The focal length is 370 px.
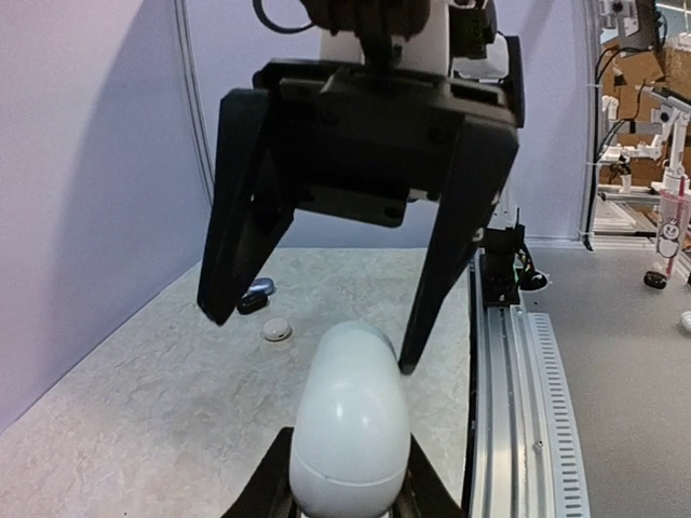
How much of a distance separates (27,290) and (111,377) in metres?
0.229

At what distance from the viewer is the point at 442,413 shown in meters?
0.424

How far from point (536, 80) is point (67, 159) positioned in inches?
39.67

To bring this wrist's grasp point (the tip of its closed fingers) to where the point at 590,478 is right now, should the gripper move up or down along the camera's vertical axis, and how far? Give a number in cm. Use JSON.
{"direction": "down", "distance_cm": 19.1}

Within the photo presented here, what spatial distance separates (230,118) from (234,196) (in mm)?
30

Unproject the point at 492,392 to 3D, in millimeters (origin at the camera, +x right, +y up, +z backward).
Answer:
(200, -184, -439)

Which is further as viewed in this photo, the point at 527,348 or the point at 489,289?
the point at 489,289

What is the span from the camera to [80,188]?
0.616m

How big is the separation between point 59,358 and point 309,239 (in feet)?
2.253

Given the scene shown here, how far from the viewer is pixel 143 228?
79.8 cm

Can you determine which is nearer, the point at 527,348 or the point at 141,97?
the point at 527,348

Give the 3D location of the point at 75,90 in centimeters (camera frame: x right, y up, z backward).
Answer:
(-55.4, 34.0, -57.1)

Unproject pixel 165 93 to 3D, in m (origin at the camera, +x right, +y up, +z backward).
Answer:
(-0.469, 0.426, -0.837)

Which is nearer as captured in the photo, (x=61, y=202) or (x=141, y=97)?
(x=61, y=202)

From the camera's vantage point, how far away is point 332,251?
92.1 centimetres

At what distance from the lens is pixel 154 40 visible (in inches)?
30.12

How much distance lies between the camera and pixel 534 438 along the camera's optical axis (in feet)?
1.169

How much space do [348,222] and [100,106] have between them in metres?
0.669

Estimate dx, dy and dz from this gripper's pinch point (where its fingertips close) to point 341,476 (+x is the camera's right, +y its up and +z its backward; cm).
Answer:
(0.0, 1.2, 3.4)

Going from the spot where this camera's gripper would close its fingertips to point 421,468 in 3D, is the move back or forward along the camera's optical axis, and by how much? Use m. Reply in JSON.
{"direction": "back", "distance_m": 0.023}

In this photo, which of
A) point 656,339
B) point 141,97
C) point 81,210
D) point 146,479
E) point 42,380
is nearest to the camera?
point 146,479

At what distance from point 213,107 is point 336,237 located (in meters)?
0.509

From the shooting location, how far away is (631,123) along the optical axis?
643 millimetres

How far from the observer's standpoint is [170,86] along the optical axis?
0.849 meters

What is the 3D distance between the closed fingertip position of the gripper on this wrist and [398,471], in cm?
3.2

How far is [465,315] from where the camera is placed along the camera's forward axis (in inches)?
23.80

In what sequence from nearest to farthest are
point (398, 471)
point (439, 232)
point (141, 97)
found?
point (398, 471) < point (439, 232) < point (141, 97)
